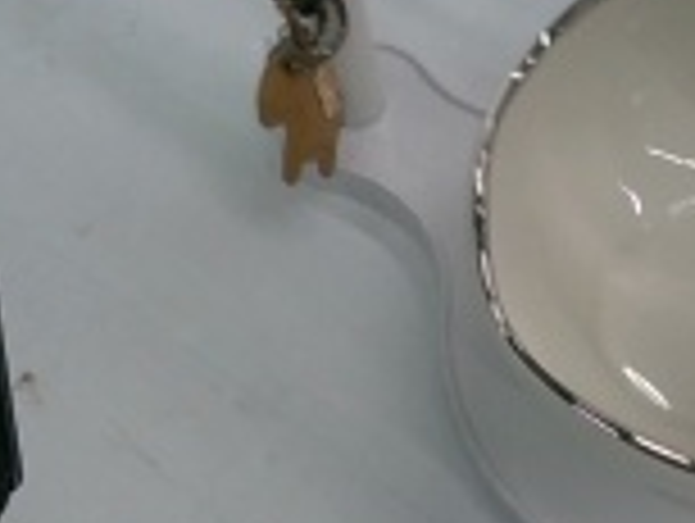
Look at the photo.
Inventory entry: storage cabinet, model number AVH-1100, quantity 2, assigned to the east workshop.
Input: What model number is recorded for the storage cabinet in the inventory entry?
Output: AVH-1100
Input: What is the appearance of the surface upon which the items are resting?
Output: A pale, whitish-grey surface
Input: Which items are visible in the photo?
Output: A brown figure-shaped charm with a metal ring, and part of a cream bowl-like object with a shiny silver rim
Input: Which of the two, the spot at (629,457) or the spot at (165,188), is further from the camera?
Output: the spot at (165,188)
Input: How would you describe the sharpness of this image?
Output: The image is rather soft and blurry, with little fine detail.
